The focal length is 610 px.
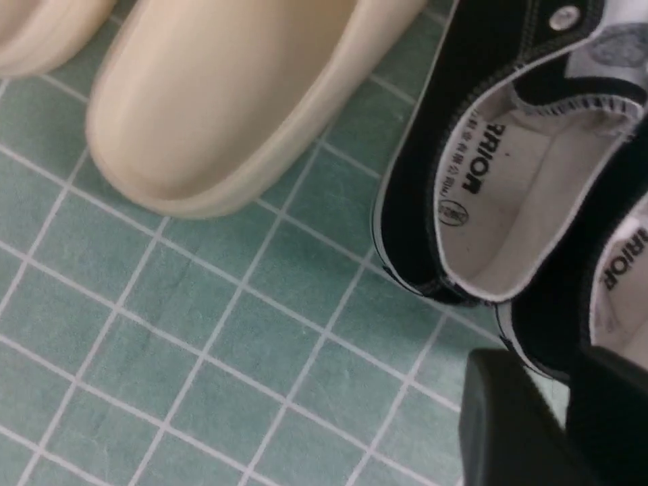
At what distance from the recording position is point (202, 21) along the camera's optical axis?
274 mm

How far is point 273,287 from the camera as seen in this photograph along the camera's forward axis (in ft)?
0.998

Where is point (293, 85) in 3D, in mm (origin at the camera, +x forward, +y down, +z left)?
(277, -71, 14)

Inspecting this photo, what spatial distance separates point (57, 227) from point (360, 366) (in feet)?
0.541

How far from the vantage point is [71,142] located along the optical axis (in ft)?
0.948

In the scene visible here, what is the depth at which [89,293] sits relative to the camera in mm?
295

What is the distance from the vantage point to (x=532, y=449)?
0.302 feet

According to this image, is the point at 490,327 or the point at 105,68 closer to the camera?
the point at 105,68

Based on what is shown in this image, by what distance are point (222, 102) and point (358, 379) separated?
151mm

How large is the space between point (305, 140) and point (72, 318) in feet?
0.471

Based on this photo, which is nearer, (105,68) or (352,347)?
(105,68)

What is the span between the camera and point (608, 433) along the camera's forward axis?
0.105 m

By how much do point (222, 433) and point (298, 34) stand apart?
19.7 centimetres

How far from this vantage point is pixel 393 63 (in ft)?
0.998

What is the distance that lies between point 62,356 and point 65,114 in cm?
11.9

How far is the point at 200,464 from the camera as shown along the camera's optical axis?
0.307 m

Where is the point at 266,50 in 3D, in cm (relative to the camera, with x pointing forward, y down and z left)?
(27.7, -8.7, 2.6)

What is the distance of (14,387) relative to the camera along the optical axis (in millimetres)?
294

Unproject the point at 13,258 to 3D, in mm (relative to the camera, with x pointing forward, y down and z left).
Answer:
(290, 8, 152)

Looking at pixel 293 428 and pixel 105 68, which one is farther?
pixel 293 428

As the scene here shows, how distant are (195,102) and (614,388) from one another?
21.9 cm
